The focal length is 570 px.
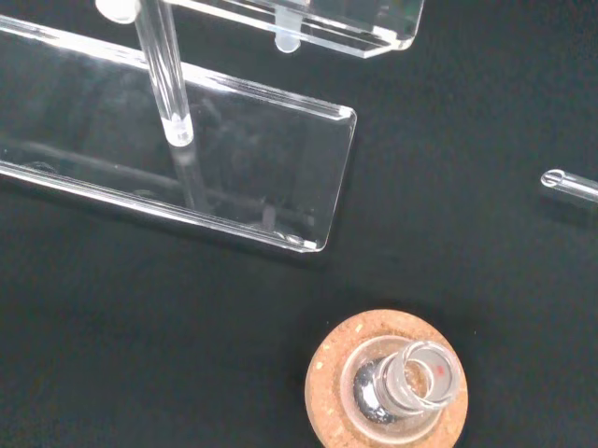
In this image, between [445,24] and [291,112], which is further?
[445,24]

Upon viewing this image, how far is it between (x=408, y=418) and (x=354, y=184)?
0.137 m

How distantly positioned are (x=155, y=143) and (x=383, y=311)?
0.535ft

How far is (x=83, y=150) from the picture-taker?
329 mm

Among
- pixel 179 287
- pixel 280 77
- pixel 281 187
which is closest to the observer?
pixel 179 287

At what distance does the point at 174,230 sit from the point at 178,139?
53 mm

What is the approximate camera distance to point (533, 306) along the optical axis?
0.326m

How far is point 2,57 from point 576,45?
368 mm

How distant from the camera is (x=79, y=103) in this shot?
33.9cm

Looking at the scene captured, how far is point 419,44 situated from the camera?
0.379 m

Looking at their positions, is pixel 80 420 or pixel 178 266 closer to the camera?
pixel 80 420

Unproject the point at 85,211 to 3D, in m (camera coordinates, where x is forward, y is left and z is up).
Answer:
(0.319, 0.120, 0.008)

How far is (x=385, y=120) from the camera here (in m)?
0.357

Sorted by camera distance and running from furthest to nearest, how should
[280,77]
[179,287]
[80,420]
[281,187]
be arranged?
[280,77]
[281,187]
[179,287]
[80,420]

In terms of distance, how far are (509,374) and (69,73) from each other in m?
0.307

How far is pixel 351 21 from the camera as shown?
164 mm

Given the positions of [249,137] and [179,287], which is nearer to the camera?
[179,287]

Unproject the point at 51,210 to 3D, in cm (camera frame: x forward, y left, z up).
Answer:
(31.7, 13.8, 0.8)

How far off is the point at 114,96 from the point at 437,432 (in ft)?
0.846

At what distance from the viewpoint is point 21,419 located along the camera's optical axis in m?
0.281

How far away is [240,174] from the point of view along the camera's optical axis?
33.4cm

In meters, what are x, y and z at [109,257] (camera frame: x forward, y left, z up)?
(0.312, 0.104, -0.017)

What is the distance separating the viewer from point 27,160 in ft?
1.065
